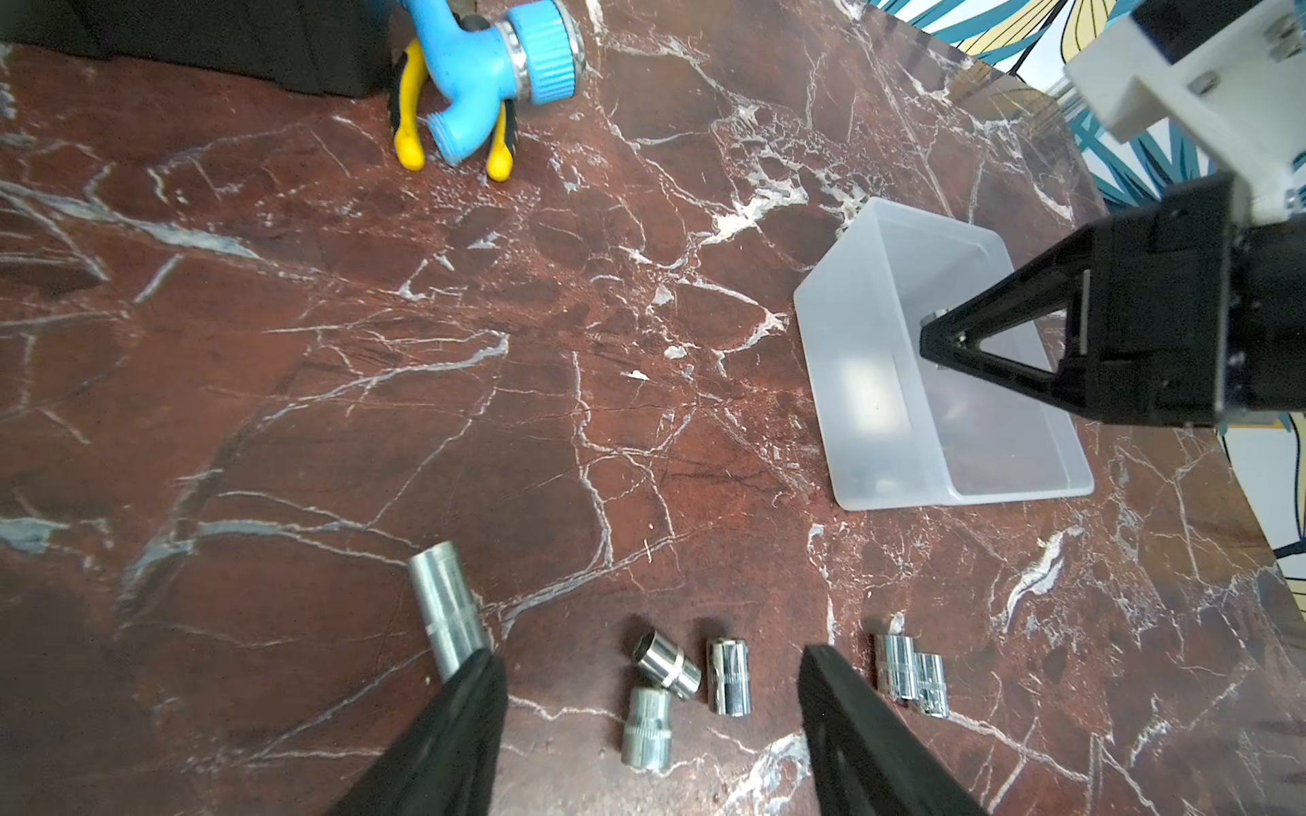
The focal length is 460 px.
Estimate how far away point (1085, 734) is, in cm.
27.2
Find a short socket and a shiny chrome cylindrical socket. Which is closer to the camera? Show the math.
Short socket: pixel (664, 664), depth ~ 17.8 cm
Shiny chrome cylindrical socket: pixel (451, 616), depth ~ 15.5 cm
Depths: 15.5 < 17.8
Closer: shiny chrome cylindrical socket
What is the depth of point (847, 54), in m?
0.42
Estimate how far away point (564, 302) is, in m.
0.23
